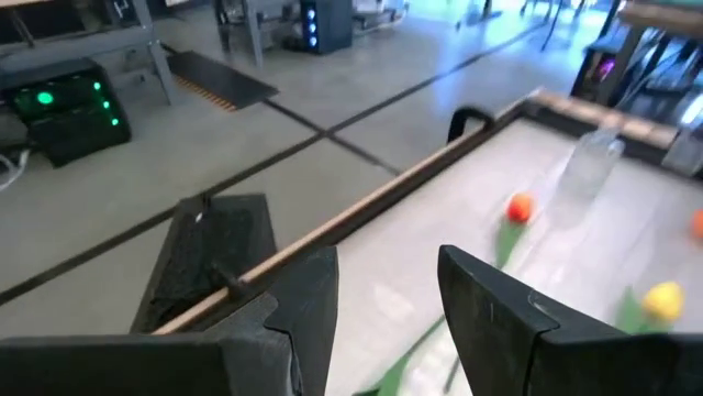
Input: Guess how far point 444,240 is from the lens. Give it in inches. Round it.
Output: About 21 inches.
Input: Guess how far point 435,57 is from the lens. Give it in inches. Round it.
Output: About 135 inches.
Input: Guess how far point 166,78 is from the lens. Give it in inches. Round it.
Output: About 103 inches.
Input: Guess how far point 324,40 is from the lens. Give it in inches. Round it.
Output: About 134 inches.
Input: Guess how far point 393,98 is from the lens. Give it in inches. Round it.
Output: About 109 inches.
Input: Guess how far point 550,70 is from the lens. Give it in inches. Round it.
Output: About 126 inches.
